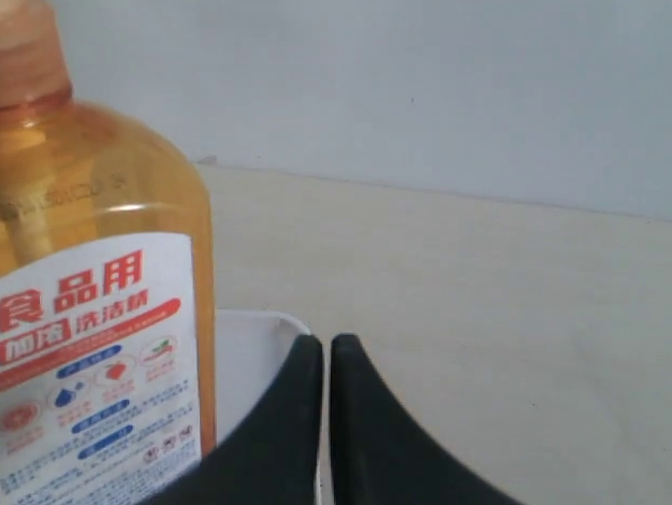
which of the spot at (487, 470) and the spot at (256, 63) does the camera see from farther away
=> the spot at (256, 63)
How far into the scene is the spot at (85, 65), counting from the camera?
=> 0.520 m
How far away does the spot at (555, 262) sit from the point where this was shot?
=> 0.499 m
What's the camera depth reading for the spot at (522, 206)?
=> 0.583 m
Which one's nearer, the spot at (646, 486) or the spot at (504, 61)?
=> the spot at (646, 486)
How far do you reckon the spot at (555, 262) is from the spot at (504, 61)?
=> 0.193 m
